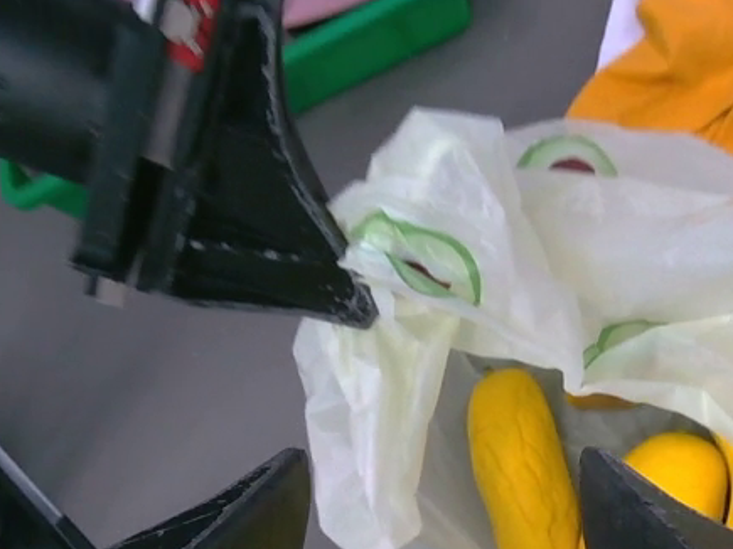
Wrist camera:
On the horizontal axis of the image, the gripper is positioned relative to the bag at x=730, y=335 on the left.
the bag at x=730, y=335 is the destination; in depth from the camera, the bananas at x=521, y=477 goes closer
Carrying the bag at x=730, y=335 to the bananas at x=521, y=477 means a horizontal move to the left in the frame.
